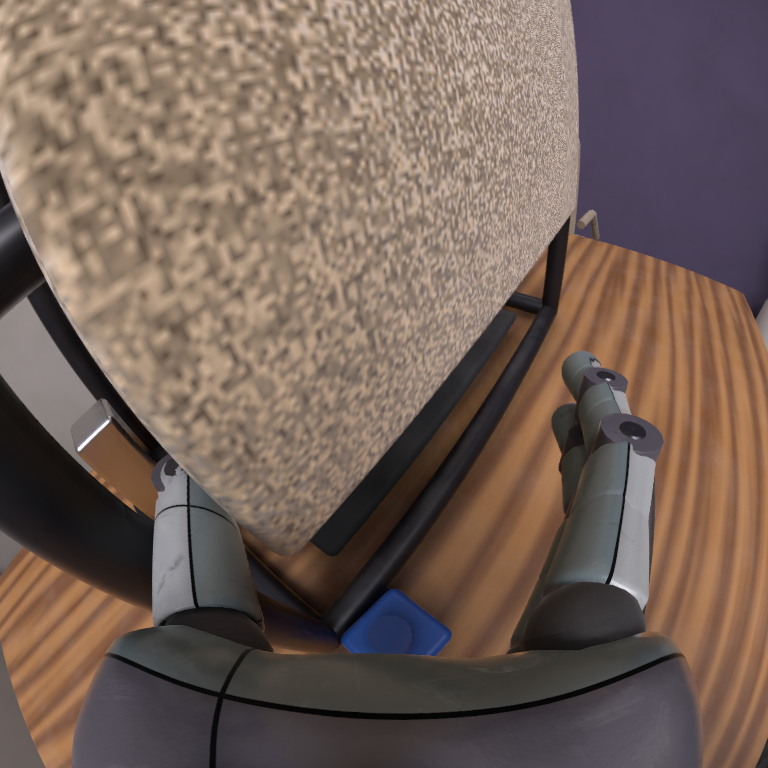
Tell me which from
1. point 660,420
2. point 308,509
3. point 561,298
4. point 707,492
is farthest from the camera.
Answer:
point 561,298

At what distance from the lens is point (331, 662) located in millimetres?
31

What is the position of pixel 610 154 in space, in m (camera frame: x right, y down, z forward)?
(1.045, -1.058, 1.089)

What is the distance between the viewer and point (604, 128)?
102.2cm

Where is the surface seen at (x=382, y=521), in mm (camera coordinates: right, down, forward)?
(-1, 110, 260)

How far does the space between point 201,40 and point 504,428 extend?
327 mm

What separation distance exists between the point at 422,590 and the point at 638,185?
1.803m

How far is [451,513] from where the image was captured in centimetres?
25.6

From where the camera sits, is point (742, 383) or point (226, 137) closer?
point (226, 137)

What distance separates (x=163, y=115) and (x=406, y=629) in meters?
0.210

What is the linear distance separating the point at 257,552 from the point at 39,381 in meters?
1.612

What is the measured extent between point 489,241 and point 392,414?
7.8 cm

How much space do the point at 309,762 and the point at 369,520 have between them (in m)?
0.259

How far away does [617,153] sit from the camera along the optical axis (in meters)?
1.064

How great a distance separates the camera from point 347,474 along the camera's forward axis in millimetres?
96

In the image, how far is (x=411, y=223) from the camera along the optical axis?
79 millimetres

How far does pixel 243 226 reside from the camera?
46mm

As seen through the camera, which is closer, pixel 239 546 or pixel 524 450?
pixel 239 546

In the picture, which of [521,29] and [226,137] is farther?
[521,29]

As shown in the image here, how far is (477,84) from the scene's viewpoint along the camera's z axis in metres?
0.078

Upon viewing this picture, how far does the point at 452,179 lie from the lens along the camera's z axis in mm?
87

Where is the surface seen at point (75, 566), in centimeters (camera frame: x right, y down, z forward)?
(-6.2, 3.7, 4.2)

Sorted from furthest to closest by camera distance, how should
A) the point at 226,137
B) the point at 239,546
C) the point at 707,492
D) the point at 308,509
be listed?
1. the point at 707,492
2. the point at 308,509
3. the point at 239,546
4. the point at 226,137
